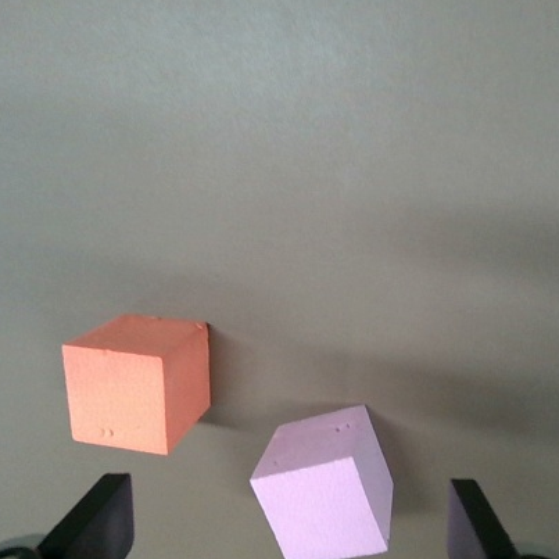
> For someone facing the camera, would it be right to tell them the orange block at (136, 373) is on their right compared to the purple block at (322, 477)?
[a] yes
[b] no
[a] yes
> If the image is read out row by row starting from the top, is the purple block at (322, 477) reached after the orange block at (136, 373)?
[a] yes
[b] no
[a] yes
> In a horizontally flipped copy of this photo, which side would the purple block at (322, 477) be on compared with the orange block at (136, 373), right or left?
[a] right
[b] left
[b] left
